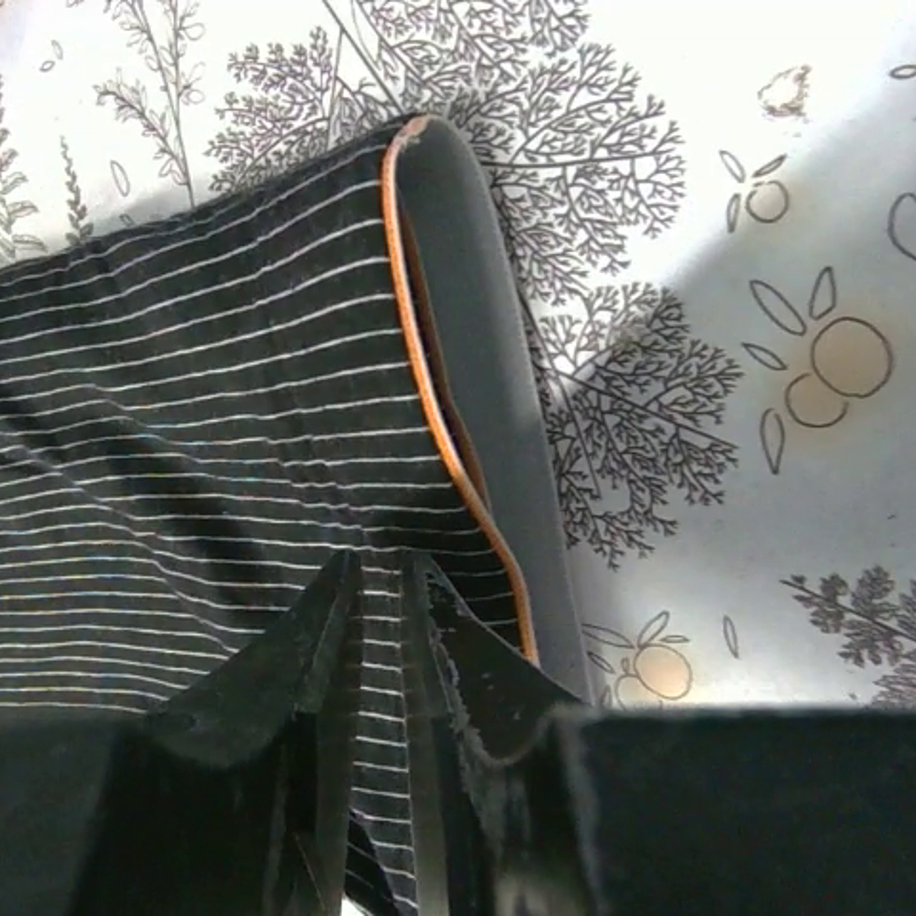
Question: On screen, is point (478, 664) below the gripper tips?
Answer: yes

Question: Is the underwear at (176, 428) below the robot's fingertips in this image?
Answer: no

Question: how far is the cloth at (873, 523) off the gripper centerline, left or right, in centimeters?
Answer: 7.1 to the right

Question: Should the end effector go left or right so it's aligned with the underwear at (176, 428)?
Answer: left

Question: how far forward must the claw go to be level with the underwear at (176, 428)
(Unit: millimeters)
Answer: 44

